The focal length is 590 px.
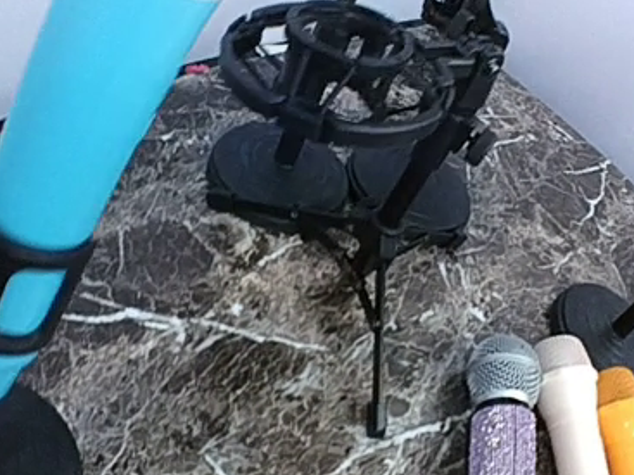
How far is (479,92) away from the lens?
286 millimetres

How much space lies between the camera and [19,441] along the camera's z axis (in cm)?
25.3

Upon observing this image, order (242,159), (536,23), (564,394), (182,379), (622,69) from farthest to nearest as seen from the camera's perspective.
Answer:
(536,23), (622,69), (242,159), (564,394), (182,379)

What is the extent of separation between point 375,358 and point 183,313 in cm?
12.4

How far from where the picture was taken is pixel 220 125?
18.99 inches

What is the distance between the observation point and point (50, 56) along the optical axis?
114 mm

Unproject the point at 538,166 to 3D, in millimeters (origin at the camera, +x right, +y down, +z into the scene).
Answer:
(238, -80, 610)

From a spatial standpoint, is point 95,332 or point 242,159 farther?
point 242,159

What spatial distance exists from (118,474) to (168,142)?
26.2cm

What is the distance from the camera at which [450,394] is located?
37.6 centimetres

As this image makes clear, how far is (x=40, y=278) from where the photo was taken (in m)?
0.14

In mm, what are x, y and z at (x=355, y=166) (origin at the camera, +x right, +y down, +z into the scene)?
(30, -57, 475)

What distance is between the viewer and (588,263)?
1.731 ft

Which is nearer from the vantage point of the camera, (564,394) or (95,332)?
(95,332)

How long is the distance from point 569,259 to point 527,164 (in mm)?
129

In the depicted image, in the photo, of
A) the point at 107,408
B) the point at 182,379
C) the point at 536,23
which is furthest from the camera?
the point at 536,23

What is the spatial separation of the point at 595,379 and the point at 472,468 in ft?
0.38

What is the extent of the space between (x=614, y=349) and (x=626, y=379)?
5.5cm

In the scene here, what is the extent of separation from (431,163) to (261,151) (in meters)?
0.16

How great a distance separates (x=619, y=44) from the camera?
2.280 ft

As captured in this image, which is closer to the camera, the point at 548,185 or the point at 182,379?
the point at 182,379

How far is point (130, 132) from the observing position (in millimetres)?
131

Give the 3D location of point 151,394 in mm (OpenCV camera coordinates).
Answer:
(-92, 86, 311)
